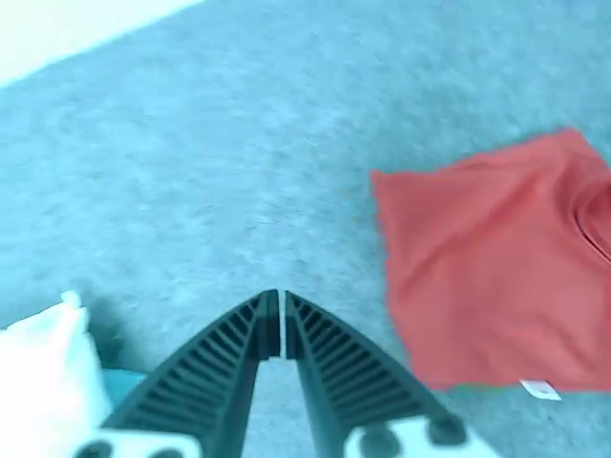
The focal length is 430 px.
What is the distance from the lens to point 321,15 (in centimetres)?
31.7

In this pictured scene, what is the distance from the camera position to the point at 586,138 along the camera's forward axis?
0.300 meters

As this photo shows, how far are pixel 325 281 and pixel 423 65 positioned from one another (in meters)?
0.168

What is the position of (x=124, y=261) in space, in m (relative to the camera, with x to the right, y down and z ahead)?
(-0.123, 0.026, 0.309)

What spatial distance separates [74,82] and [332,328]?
311 millimetres

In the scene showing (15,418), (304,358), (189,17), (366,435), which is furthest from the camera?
(189,17)

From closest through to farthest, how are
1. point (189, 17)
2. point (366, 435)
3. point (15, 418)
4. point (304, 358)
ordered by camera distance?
point (366, 435) < point (304, 358) < point (15, 418) < point (189, 17)

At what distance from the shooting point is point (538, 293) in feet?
0.913

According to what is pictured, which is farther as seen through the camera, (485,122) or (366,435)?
(485,122)

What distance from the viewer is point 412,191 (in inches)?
11.67

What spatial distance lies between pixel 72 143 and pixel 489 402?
345 mm

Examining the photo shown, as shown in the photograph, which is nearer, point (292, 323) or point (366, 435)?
point (366, 435)

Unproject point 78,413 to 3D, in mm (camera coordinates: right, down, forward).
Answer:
(-119, 102, 237)

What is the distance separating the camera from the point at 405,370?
0.312 ft

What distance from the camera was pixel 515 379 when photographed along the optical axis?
27.8cm

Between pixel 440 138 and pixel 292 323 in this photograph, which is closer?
pixel 292 323

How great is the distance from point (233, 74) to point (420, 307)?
0.690ft

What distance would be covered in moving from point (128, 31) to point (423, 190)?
25.8 centimetres

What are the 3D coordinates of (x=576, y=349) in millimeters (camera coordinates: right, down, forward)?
(175, 78, 274)

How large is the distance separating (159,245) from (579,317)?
0.919ft

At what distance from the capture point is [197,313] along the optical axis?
30.3 cm

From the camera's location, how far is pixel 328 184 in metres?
0.306

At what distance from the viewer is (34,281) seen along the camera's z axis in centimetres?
31.2
